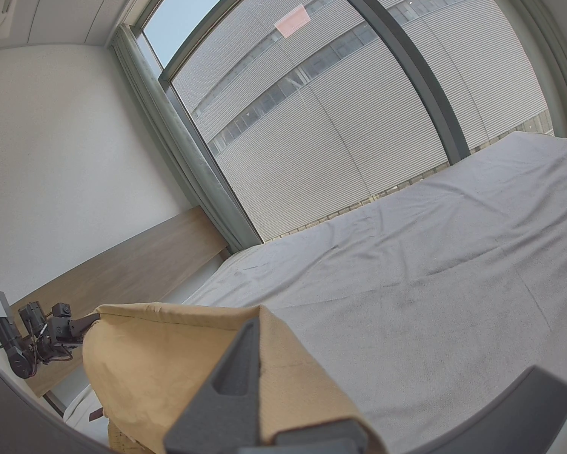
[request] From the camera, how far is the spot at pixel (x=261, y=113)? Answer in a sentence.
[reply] From the viewpoint of this photo, the spot at pixel (x=261, y=113) is 1162 millimeters away.
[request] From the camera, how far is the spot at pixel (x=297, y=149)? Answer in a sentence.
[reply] From the viewpoint of this photo, the spot at pixel (x=297, y=149) is 1182 millimeters away.
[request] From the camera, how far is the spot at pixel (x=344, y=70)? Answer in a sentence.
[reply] From the viewpoint of this photo, the spot at pixel (x=344, y=70) is 894 millimeters away.
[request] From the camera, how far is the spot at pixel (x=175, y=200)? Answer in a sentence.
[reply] From the viewpoint of this photo, the spot at pixel (x=175, y=200) is 1350 millimeters away.
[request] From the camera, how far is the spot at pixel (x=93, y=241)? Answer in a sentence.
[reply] From the viewpoint of this photo, the spot at pixel (x=93, y=241) is 787 millimeters away.
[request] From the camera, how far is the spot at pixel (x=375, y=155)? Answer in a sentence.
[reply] From the viewpoint of this photo, the spot at pixel (x=375, y=155) is 1034 millimeters away.
